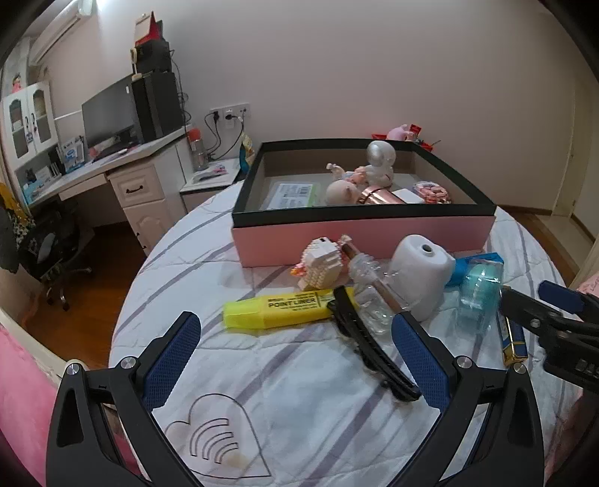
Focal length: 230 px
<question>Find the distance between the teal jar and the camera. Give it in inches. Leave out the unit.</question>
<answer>5.0</answer>
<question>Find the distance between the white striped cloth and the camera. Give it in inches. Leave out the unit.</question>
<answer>4.4</answer>
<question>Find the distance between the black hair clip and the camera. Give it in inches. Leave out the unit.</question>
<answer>5.1</answer>
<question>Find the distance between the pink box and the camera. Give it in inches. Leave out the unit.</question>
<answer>7.6</answer>
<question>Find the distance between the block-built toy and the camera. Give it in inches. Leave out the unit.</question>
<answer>6.6</answer>
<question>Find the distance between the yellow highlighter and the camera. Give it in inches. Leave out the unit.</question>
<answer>6.3</answer>
